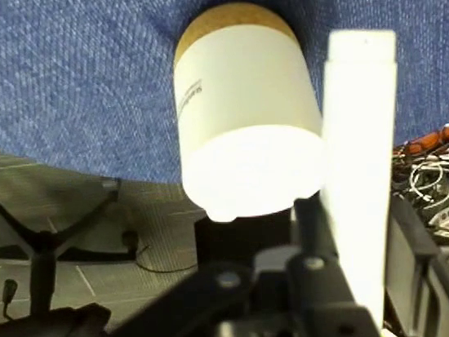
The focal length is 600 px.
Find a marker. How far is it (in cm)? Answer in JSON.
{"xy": [358, 113], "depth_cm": 14.4}
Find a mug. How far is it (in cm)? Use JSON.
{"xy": [244, 93], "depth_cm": 32.4}
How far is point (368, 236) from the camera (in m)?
0.150
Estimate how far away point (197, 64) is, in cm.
34.9
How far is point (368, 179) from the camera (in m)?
0.147
